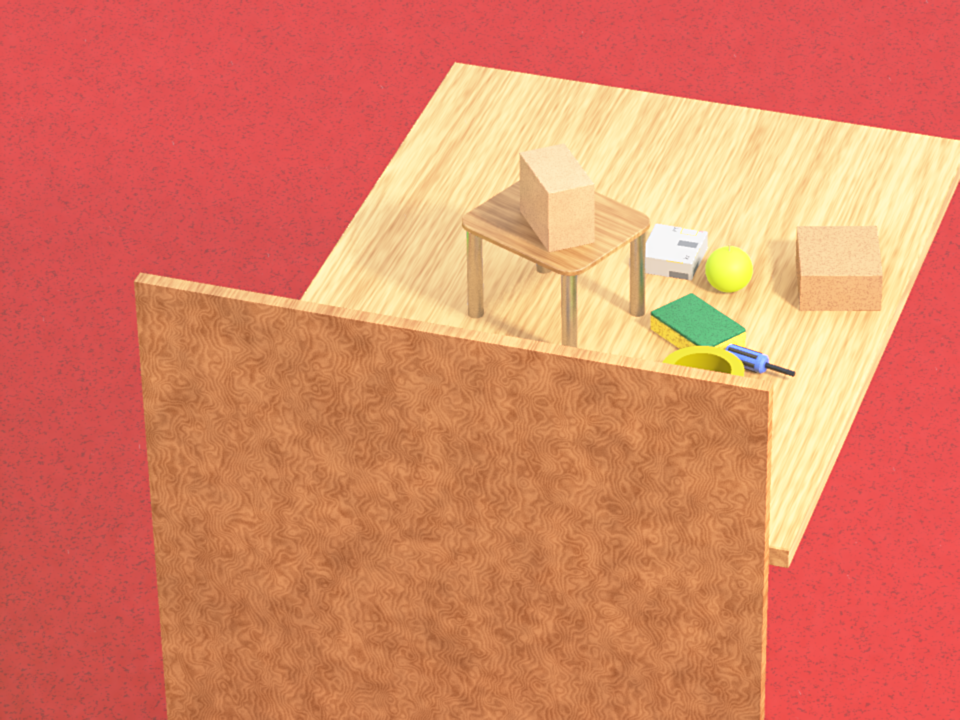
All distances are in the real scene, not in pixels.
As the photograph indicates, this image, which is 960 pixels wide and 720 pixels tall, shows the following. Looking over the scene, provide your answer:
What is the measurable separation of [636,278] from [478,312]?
0.22 m

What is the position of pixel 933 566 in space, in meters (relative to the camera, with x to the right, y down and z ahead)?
(0.709, 0.323, 6.561)

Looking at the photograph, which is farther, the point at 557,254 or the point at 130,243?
the point at 130,243

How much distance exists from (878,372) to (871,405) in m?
0.10

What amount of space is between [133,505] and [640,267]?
4.779 ft

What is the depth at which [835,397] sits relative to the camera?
5.43m

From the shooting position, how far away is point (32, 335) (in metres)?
7.13

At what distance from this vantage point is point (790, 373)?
5.45m

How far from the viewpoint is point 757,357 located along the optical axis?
5460mm

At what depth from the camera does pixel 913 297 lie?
7182mm

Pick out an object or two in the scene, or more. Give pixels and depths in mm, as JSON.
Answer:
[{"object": "screwdriver", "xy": [756, 360], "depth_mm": 5459}]

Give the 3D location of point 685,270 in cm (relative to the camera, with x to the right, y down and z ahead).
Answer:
(27.7, -12.0, 564.9)

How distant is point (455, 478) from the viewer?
5.06m

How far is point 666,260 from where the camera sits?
564.9 centimetres

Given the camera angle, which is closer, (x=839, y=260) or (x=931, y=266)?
(x=839, y=260)

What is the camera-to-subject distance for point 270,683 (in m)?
5.34

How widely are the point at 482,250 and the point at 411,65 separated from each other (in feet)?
7.71

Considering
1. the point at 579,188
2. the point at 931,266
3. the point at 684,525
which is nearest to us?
the point at 684,525
